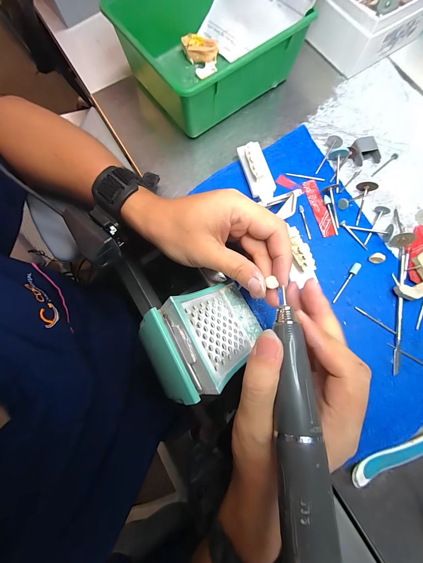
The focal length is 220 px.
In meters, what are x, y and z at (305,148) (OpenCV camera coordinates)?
(0.112, -0.159, 0.261)

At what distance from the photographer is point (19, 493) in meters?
0.169

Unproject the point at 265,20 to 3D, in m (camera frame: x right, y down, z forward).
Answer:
(0.063, -0.307, 0.257)

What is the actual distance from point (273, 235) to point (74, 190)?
7.94 inches

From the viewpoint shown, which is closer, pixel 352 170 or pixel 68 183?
pixel 68 183

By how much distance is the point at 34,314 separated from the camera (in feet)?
0.827

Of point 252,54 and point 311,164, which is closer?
point 252,54

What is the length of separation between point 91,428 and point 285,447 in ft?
0.760

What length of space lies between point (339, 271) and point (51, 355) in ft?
1.083

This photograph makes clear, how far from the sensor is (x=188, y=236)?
17.7 cm

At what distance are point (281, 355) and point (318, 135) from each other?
0.278 m

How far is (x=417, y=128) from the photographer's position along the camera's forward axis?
271mm

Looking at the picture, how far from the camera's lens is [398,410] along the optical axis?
0.663ft

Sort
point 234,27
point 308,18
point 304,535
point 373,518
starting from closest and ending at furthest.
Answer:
point 304,535 < point 373,518 < point 308,18 < point 234,27

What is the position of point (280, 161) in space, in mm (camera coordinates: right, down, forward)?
(81, -141, 256)

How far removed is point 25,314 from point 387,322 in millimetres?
384

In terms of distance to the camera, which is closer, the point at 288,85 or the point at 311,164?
the point at 311,164

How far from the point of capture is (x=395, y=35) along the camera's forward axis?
26.7 cm

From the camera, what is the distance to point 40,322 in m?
0.254

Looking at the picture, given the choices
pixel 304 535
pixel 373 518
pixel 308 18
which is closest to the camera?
pixel 304 535

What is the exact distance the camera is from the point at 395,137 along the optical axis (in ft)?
0.875

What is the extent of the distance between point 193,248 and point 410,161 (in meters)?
0.288

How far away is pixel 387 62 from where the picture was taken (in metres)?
0.292
